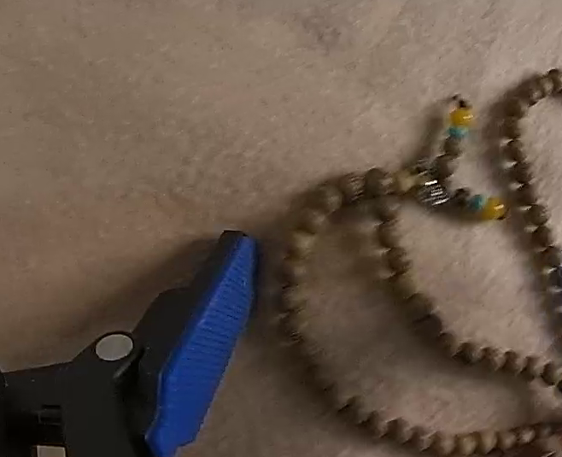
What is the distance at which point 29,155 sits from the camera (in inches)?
4.49

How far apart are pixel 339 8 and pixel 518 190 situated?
70 millimetres

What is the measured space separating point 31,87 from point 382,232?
0.092m

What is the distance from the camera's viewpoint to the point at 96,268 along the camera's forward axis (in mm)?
116

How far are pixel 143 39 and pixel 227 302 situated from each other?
0.065 m

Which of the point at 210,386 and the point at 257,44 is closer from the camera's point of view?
the point at 210,386

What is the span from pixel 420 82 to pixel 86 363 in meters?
0.105

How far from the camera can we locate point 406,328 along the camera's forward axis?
0.126 meters

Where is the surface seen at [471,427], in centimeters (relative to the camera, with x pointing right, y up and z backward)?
(4.7, -5.5, -12.7)

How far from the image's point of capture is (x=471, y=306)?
0.424ft

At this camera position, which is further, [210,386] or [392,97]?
[392,97]

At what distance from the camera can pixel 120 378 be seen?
0.080 metres

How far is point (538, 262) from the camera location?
0.437 ft

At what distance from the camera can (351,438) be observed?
0.403ft

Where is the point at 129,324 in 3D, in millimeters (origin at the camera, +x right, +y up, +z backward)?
(-35, -23, -116)

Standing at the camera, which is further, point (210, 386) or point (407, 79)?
point (407, 79)

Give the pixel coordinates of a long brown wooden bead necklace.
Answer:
[419, 306]

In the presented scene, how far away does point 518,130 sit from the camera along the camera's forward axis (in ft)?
0.435
